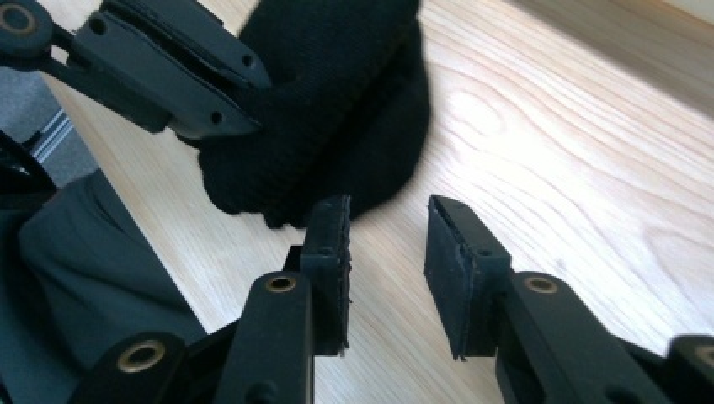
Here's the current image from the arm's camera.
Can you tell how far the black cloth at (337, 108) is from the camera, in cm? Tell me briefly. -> In camera coordinates, the black cloth at (337, 108) has a depth of 11.2 cm.
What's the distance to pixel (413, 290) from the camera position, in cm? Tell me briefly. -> Pixel (413, 290) is at a depth of 12.5 cm.
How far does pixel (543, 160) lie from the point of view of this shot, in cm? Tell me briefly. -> Pixel (543, 160) appears at a camera distance of 12.2 cm.
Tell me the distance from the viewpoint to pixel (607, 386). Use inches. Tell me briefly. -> Pixel (607, 386) lies at roughly 1.8 in from the camera.
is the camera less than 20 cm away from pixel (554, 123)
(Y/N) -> Y
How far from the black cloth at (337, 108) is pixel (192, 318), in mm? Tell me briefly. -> A string stretched from pixel (192, 318) to the black cloth at (337, 108) would measure 153 mm.
